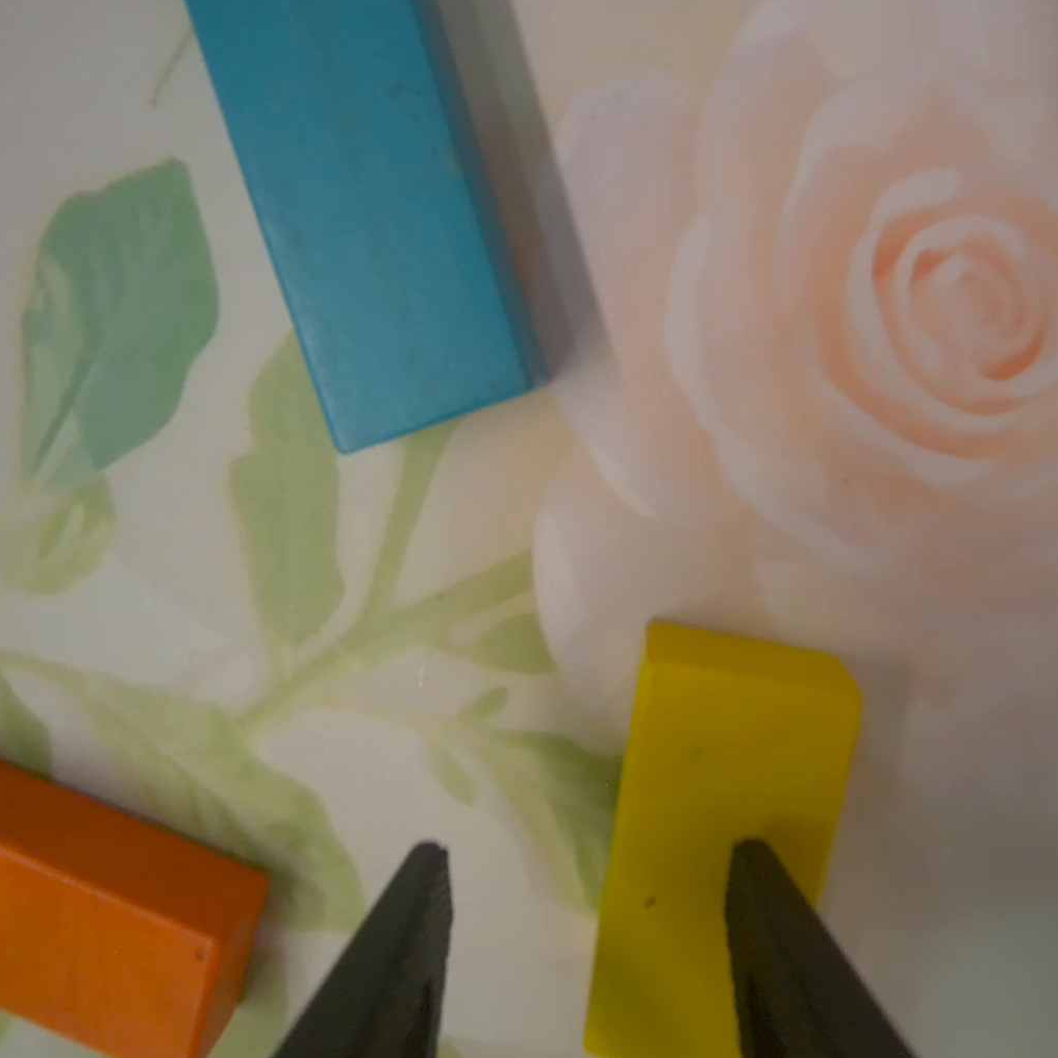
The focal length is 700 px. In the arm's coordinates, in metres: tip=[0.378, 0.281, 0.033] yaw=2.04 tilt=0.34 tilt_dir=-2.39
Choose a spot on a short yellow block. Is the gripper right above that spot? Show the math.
Short yellow block: at (733, 745)
Going straight down, the gripper lands at: (599, 830)
Error right in the image ≈ 0.018 m
Error up in the image ≈ 0.013 m
Image right, in the arm's axes = (cos(yaw), sin(yaw)) = (cos(2.04), sin(2.04)) = (-0.452, 0.892)
Image up, in the arm's axes = (-sin(yaw), cos(yaw)) = (-0.892, -0.452)
Move = error right · image right + error up · image up = 0.018 · (-0.452, 0.892) + 0.013 · (-0.892, -0.452) = (-0.020, 0.010) m
New position = tip + move = (0.378, 0.281) + (-0.020, 0.010) = (0.358, 0.291) m
Distance to move = √((-0.020)² + 0.010²) = 0.022 m
Lined up (within 0.02 m)? 0.022 ≥ 0.02, so no
